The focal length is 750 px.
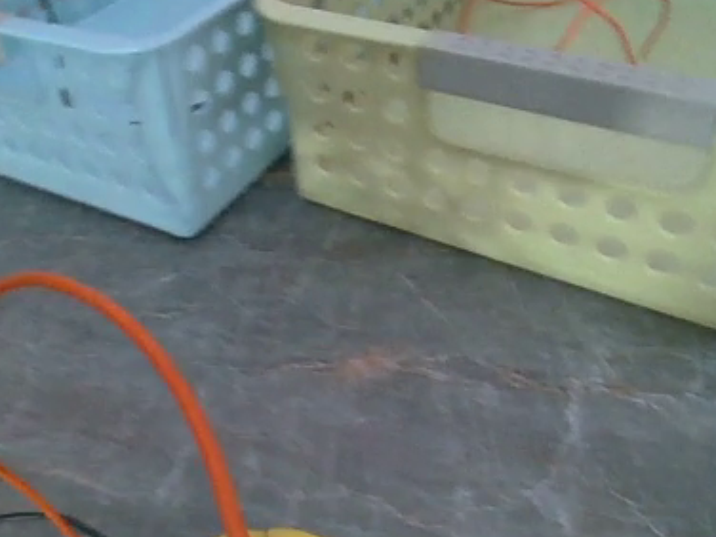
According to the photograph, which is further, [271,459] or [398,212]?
[398,212]

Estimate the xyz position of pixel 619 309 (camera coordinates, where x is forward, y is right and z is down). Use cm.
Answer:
(25.2, 8.4, 1.3)

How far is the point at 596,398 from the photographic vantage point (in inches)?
8.80

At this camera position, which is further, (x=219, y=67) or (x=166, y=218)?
(x=166, y=218)

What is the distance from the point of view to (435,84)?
21.8 cm

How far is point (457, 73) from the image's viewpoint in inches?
8.35

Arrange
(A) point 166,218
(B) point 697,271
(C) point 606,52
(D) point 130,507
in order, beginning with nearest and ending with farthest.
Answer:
(D) point 130,507 → (B) point 697,271 → (A) point 166,218 → (C) point 606,52

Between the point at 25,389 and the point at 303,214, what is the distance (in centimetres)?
12.3

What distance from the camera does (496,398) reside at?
22.3 centimetres

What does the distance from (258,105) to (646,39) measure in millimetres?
218

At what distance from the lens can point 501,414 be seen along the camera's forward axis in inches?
8.62

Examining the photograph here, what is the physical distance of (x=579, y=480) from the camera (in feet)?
0.665

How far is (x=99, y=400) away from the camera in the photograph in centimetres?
22.1

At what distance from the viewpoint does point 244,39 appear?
0.846 ft

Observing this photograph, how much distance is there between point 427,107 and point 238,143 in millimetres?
81

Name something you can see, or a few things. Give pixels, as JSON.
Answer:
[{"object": "orange cable", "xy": [174, 376]}]

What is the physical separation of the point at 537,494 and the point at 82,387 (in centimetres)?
13.7

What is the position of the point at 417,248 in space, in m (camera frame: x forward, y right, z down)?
(0.275, 0.021, -0.007)
